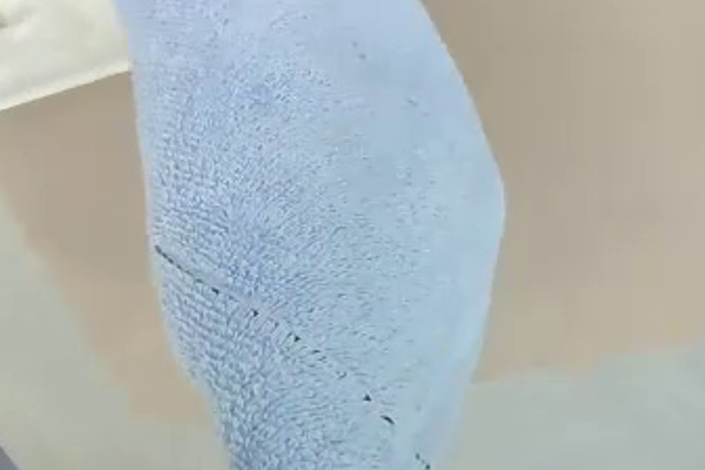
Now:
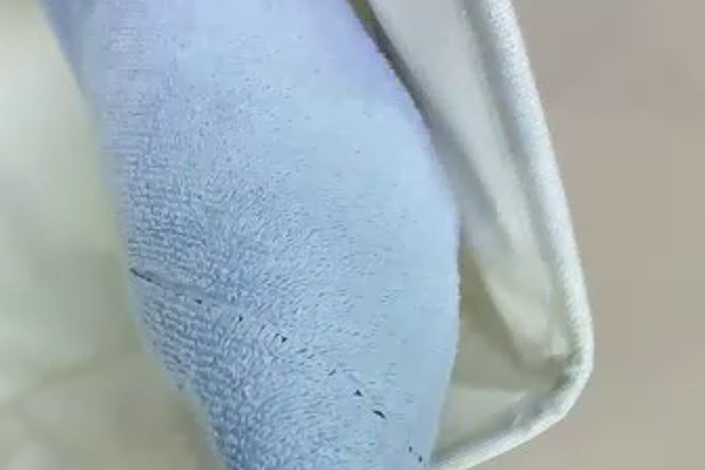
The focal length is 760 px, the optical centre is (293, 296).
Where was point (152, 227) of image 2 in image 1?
moved
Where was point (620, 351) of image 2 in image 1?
[552, 78]
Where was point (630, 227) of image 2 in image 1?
out of view
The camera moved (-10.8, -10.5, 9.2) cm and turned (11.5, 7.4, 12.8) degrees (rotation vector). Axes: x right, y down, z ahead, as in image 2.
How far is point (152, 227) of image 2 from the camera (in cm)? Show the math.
Same point in image 1: it moved, so can't triangulate
Depth by eye ≈ 13.7 cm
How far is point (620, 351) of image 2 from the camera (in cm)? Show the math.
Same point in image 1: (552, 78)
Lens distortion: too large to triangulate
Depth by eye ≈ 41.5 cm
